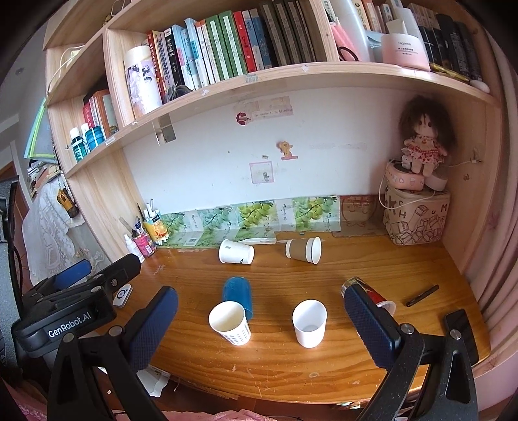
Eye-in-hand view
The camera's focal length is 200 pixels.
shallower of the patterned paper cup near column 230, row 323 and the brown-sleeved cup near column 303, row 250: The patterned paper cup.
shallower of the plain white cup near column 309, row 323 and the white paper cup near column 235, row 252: The plain white cup.
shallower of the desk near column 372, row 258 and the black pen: The black pen.
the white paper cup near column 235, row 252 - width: 63 millimeters.
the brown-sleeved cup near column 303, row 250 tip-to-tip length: 100 millimeters.
